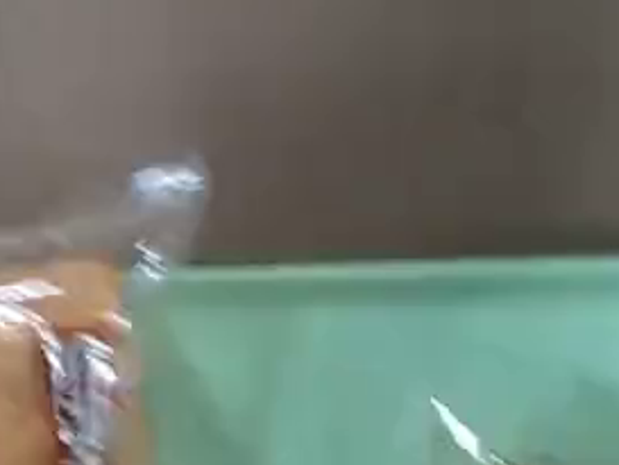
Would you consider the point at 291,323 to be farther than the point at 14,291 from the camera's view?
Yes

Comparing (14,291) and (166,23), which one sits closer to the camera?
(14,291)

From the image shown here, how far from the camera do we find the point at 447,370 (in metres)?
0.283

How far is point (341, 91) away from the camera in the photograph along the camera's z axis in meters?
0.276

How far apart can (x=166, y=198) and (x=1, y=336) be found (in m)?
0.071

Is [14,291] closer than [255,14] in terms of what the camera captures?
Yes

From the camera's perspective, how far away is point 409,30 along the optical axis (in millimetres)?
277

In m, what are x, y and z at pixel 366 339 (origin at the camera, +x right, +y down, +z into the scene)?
(0.017, 0.033, 0.279)

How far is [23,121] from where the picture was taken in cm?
26.7

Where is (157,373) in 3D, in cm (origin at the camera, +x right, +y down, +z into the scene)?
(-4.8, 4.5, 27.4)

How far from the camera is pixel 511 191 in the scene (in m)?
0.284

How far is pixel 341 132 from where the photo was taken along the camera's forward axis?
0.909ft

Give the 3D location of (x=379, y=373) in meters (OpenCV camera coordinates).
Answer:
(0.021, 0.044, 0.281)

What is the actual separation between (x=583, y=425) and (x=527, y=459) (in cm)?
2.0

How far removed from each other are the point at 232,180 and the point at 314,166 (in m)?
0.026

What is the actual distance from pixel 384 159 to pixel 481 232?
0.038 meters

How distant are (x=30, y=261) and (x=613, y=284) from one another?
18.1cm

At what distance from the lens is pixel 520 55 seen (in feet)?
0.921

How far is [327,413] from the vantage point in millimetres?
280

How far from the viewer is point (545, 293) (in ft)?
0.932

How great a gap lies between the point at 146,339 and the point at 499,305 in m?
0.110
